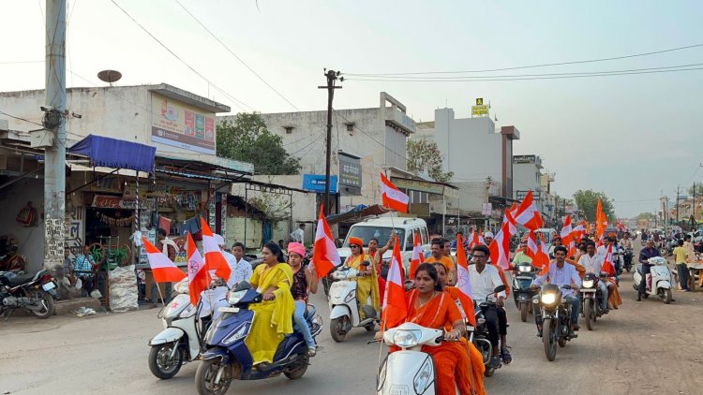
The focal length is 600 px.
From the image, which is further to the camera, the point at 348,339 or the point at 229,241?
the point at 229,241

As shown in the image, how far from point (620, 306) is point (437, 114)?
2594 inches

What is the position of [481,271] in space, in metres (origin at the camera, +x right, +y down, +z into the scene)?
(1.67, 0.96, 7.72)

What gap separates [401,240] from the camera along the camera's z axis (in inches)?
637

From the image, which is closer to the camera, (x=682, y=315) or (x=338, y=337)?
(x=338, y=337)

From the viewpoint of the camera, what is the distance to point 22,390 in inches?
253

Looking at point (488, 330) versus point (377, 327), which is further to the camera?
point (377, 327)

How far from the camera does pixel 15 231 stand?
53.4 feet

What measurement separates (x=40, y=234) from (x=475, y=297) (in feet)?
42.8

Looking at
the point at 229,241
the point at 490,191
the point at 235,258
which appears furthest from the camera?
the point at 490,191

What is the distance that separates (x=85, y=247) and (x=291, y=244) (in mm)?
8787

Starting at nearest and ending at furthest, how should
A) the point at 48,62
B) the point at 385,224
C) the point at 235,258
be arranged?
the point at 235,258
the point at 48,62
the point at 385,224

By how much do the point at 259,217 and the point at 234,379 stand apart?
20.9m

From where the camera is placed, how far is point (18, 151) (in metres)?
13.5

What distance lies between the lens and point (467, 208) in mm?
61875

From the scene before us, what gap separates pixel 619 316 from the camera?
40.9 ft

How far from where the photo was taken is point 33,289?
11734mm

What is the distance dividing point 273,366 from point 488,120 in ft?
244

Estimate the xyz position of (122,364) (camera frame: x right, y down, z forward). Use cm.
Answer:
(-293, 214, 767)

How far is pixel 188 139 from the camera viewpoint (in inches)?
1025

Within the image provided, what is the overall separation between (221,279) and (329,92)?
18965 mm

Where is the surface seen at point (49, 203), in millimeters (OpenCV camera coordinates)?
(-6503, 131, 12914)

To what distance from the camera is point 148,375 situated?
6996 millimetres
